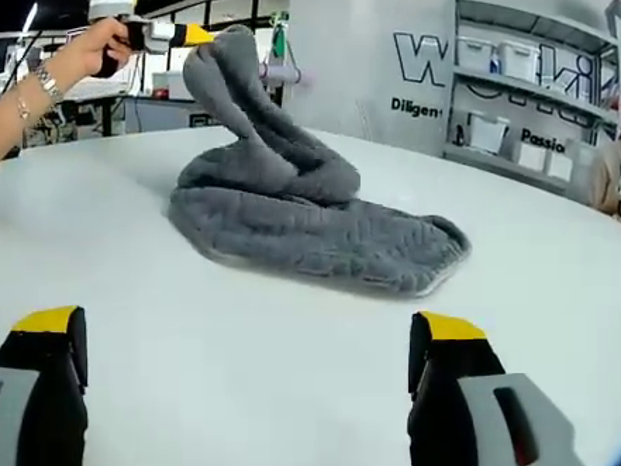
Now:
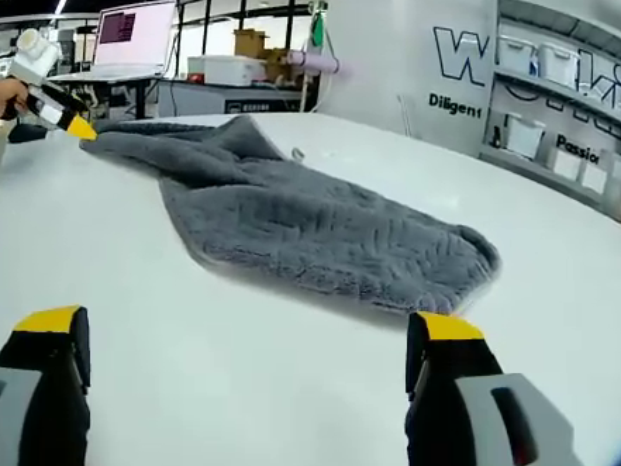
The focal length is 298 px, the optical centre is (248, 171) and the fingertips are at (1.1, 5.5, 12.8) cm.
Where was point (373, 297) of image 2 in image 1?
[363, 274]
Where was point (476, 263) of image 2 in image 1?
[448, 246]
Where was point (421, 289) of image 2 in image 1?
[402, 267]
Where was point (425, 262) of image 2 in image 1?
[404, 246]
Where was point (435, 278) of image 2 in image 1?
[414, 258]
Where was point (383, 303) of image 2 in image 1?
[371, 278]
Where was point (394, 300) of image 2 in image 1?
[380, 276]
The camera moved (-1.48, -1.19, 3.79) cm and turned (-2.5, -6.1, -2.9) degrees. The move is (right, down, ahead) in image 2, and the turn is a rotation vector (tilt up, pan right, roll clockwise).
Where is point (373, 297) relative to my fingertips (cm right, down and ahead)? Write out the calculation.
Match in image 1: (363, 274)
Lens distortion: too large to triangulate
Depth by eye ≈ 19.5 cm
Right of the camera ≈ 9.4 cm
Down from the camera ≈ 9.5 cm
Offset = (right, down, depth) − fingertips = (9.4, 9.5, 19.5) − (1.1, 5.5, 12.8) = (8.3, 4.0, 6.7) cm
Between the fingers? no
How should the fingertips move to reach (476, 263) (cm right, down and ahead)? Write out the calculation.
Match in image 1: (448, 246)
Lens distortion: too large to triangulate
Depth by eye ≈ 23.4 cm
Right of the camera ≈ 24.0 cm
Down from the camera ≈ 9.8 cm
Offset = (right, down, depth) − fingertips = (24.0, 9.8, 23.4) − (1.1, 5.5, 12.8) = (22.9, 4.3, 10.6) cm
Between the fingers? no
